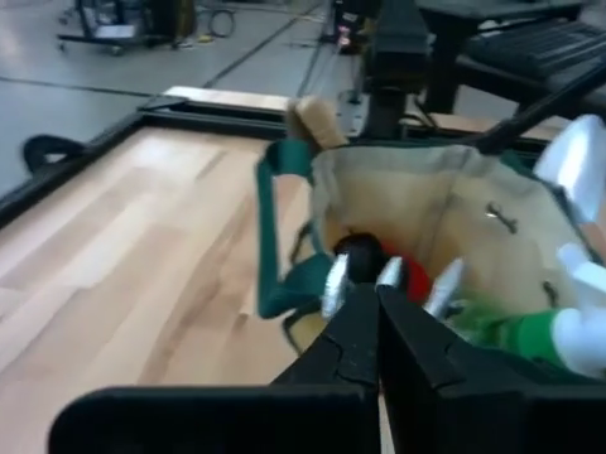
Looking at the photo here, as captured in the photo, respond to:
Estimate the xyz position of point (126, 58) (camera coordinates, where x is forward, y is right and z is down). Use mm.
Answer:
(3907, -1608, -1550)

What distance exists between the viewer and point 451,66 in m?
0.79

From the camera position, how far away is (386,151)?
0.892 ft

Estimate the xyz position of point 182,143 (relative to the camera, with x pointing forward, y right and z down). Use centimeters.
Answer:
(60.3, -17.1, -12.0)

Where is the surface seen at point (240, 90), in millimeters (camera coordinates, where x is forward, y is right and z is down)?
(3301, -487, -1085)

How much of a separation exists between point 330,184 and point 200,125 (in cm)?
41.4

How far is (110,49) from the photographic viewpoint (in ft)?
13.48

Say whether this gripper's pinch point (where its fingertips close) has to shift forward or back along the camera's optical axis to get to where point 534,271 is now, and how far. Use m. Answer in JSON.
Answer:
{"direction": "forward", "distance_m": 0.108}

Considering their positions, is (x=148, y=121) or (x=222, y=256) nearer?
(x=222, y=256)

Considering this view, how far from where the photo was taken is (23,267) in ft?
1.29

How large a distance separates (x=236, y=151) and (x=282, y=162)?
331 mm

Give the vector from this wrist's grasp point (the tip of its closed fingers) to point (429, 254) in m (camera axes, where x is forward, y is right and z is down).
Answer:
(0.197, 0.077, 0.001)

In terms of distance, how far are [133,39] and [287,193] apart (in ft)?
14.37

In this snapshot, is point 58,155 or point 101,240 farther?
point 58,155

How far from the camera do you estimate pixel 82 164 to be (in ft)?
1.76

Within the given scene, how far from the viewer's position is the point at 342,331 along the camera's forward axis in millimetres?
76

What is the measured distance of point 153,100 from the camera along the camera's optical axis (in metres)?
0.68

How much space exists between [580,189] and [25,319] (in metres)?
0.41

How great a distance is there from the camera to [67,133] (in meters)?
2.70

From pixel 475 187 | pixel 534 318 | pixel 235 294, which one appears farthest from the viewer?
pixel 235 294

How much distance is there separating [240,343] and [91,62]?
13.905 feet

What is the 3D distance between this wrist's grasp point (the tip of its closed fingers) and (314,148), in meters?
0.18

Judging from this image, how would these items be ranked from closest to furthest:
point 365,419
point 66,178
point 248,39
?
point 365,419
point 66,178
point 248,39

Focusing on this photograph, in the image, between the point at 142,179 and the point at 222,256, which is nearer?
the point at 222,256

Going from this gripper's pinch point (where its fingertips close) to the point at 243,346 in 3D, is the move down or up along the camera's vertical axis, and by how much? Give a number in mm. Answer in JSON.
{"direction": "down", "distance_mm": 72}

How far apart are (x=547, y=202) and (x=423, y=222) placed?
0.09 metres

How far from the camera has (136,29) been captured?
4.22 m
